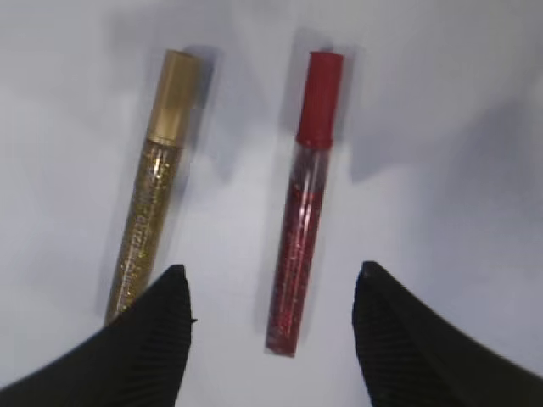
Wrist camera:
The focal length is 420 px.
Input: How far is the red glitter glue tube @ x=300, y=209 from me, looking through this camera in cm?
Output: 15.9cm
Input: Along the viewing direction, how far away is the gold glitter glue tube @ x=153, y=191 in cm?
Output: 15.9cm
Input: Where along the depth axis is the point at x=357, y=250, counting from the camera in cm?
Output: 17.5cm
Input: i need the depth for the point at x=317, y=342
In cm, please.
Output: 19.3cm
